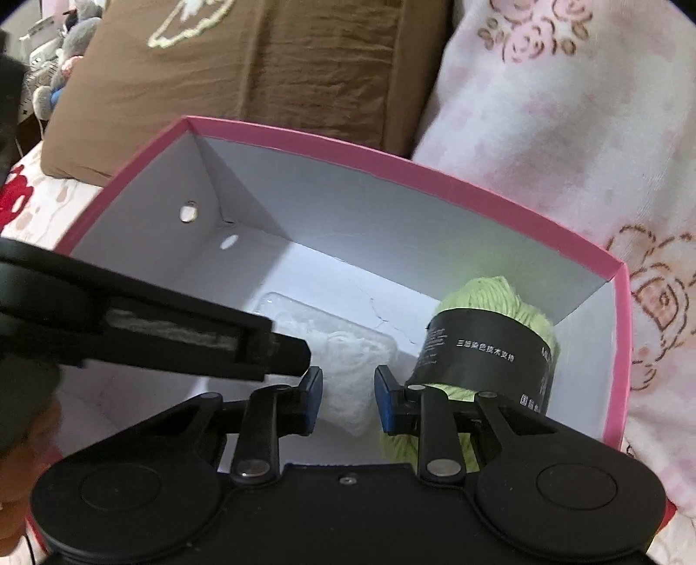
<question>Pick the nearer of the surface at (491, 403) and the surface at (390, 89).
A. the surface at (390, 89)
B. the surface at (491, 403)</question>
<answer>B.</answer>
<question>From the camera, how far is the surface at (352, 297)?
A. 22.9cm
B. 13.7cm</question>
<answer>A.</answer>
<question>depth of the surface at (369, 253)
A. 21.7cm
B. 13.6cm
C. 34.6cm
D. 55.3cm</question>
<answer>A.</answer>
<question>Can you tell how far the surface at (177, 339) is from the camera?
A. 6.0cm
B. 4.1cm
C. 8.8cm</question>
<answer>C.</answer>
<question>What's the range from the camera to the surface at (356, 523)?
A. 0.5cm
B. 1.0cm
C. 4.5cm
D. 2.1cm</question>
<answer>C.</answer>
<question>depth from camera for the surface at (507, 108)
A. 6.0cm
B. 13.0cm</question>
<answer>B.</answer>
